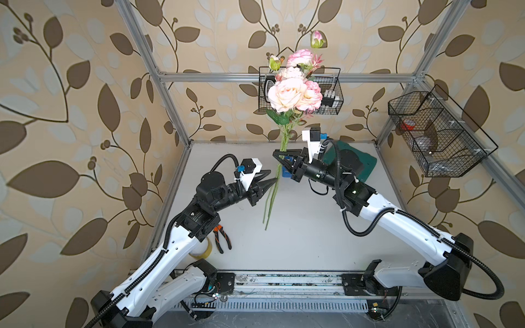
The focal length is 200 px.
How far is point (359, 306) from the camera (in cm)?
71.0
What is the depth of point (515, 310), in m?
0.552
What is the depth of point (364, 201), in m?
0.501
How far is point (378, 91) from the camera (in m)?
1.006
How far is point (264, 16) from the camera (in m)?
0.767
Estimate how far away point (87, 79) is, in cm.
60.6
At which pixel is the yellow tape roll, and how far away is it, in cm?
(206, 254), 80.2 cm
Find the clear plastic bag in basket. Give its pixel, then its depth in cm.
(423, 143), 81.1 cm
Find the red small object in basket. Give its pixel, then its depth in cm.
(404, 125), 82.8 cm
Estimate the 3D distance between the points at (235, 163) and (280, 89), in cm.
21.7
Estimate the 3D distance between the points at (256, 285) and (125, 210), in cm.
56.7
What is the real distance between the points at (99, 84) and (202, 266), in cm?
68.7
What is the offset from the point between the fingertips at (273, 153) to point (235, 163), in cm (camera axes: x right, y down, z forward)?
-10.2, 2.9, -6.0
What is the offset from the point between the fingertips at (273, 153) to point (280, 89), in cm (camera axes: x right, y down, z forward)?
1.1, -13.2, -15.2
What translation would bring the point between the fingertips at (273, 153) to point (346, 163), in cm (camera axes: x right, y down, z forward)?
16.9, 2.9, -11.0
